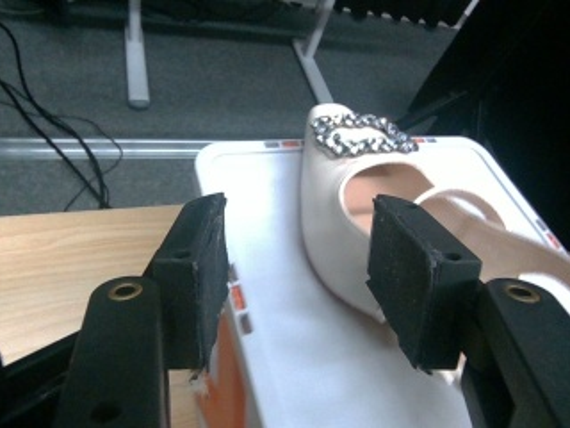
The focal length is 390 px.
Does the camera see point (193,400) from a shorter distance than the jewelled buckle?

no

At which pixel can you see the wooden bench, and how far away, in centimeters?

(0,259), 32.2 centimetres

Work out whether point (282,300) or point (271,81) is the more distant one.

point (271,81)

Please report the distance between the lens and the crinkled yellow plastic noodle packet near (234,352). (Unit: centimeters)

not in frame

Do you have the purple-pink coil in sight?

no

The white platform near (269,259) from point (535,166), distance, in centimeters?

about 96.5 centimetres

